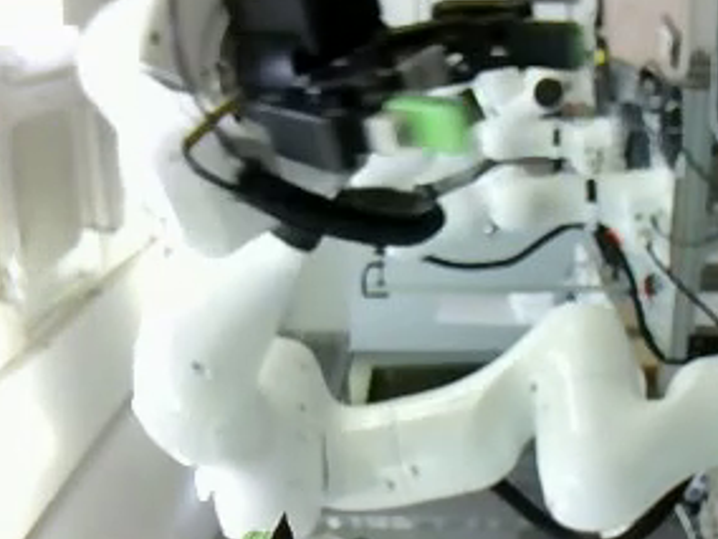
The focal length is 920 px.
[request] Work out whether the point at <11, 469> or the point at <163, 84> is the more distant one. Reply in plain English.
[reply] The point at <11, 469> is deeper.
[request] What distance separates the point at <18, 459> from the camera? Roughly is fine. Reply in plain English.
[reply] The point at <18, 459> sits about 2.7 m away.
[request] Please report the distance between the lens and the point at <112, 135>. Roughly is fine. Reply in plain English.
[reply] The point at <112, 135> sits about 3.4 m away.
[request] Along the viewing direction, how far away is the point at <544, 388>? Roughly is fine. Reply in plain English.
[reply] About 0.9 m from the camera.
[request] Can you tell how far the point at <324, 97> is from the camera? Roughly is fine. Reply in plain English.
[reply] That's 0.4 m.
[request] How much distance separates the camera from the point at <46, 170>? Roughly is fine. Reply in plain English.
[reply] Around 3.0 m.
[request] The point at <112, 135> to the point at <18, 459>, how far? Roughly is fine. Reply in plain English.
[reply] Somewhere around 1.3 m.
